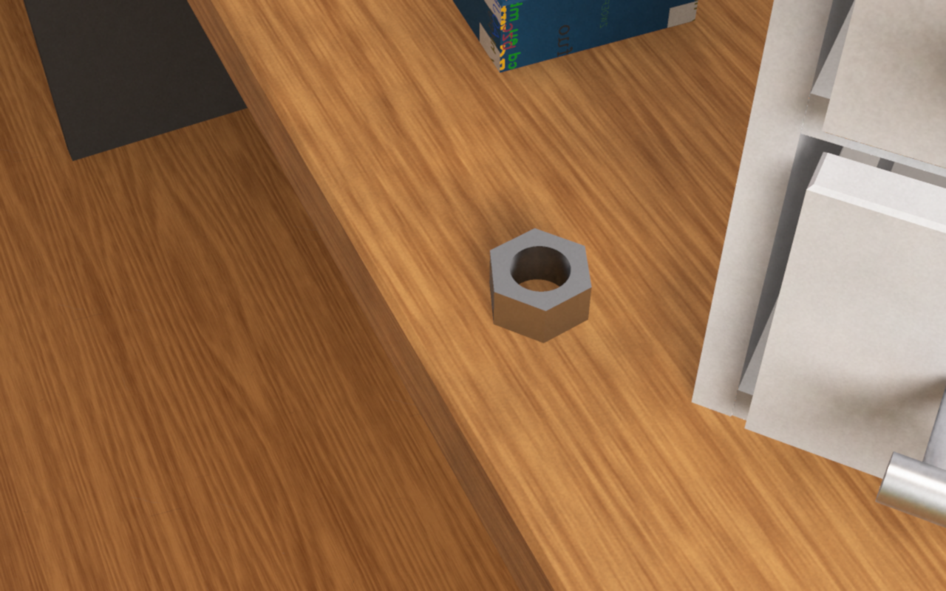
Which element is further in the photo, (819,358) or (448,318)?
(448,318)

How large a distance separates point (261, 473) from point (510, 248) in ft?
2.445

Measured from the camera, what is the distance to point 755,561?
12.87 inches

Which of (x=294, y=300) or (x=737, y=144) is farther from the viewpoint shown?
(x=294, y=300)

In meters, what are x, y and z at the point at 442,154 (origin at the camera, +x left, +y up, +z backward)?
(0.009, 0.043, -0.417)

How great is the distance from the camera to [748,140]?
288mm

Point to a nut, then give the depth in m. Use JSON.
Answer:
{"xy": [540, 264], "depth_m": 0.380}

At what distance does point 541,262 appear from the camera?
0.379 metres

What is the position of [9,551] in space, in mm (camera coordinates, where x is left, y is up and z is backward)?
(345, -191, -1036)

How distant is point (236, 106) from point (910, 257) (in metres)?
1.137

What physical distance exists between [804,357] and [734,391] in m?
0.040

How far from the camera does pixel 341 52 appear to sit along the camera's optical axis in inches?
17.65

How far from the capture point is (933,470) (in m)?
0.273

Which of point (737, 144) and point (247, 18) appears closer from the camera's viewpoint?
point (737, 144)

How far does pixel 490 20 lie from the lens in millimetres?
434

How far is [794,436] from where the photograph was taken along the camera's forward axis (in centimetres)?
33.0

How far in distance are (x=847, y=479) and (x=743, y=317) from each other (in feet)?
0.170

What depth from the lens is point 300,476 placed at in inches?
42.55
